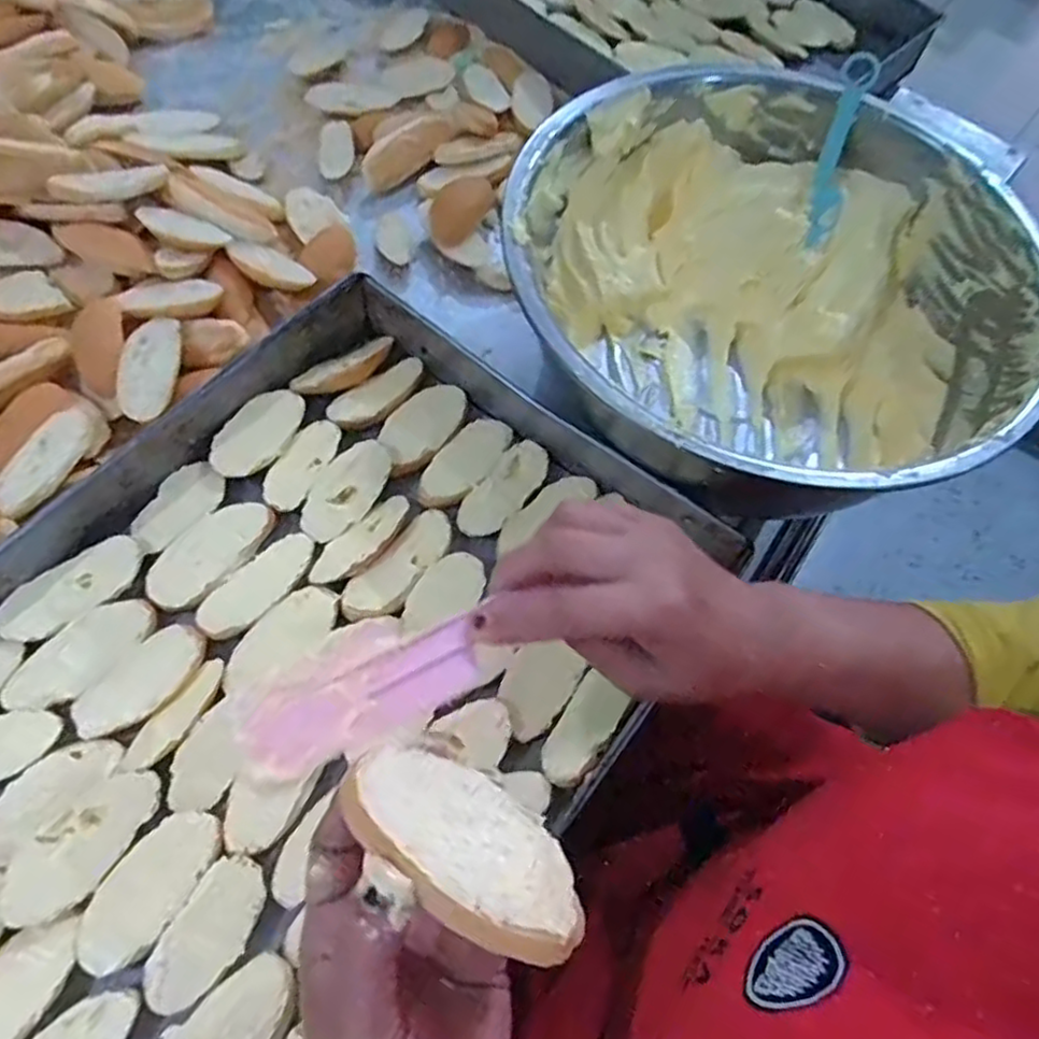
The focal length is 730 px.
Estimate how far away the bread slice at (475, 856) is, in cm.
24.4
